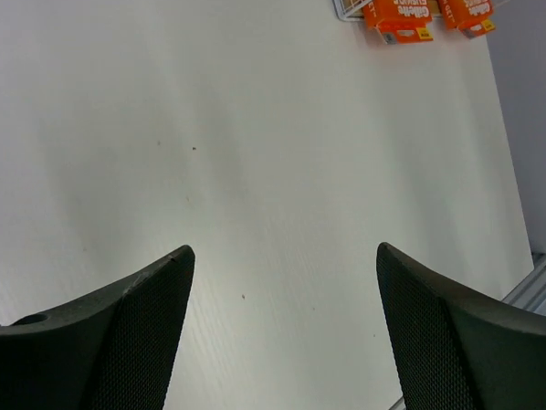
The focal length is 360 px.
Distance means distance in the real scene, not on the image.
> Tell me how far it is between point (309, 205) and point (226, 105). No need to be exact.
around 125 millimetres
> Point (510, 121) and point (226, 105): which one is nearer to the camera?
point (226, 105)
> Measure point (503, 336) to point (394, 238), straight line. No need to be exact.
around 383 millimetres
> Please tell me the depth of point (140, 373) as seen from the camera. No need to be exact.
around 96 millimetres
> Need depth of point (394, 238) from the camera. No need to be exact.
around 427 millimetres
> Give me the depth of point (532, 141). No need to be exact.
around 623 millimetres
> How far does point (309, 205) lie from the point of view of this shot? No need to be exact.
around 361 millimetres
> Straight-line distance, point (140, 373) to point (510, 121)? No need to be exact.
around 748 millimetres
